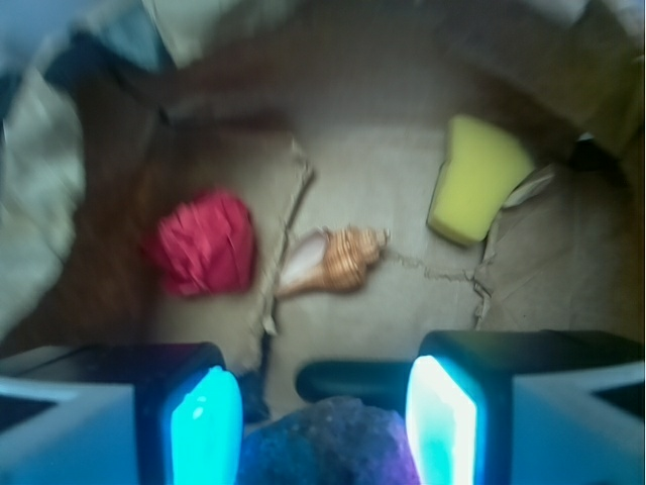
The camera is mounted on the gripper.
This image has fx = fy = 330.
Query: Seen from the camera, which direction should I sweep my arm to get from the yellow sponge over to the tan spiral seashell: left or right?
Result: left
Query: If the image were rotated by 180 degrees, would the tan spiral seashell lie to the left or right of the yellow sponge?
Result: right
